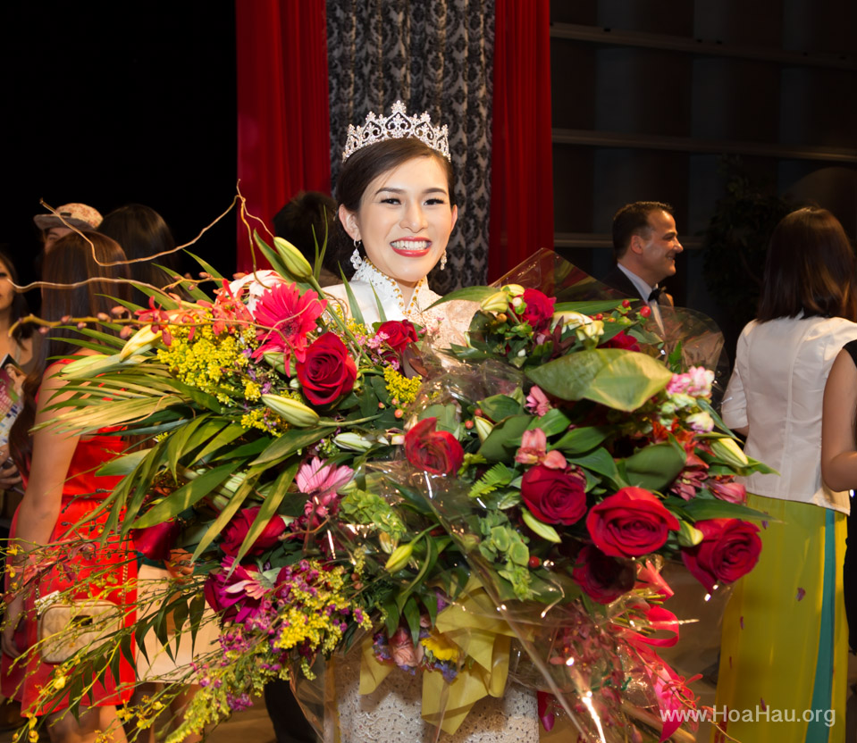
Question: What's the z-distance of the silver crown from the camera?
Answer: Roughly 1.92 metres from the viewpoint.

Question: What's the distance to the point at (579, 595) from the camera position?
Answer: Maybe 1.32 metres.

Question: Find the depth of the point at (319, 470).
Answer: The point at (319, 470) sits about 1.39 metres away.

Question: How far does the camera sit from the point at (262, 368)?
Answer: Around 1.42 metres.

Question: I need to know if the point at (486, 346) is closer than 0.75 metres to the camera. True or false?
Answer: False.

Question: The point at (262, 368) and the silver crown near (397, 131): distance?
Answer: 0.63 metres or so.

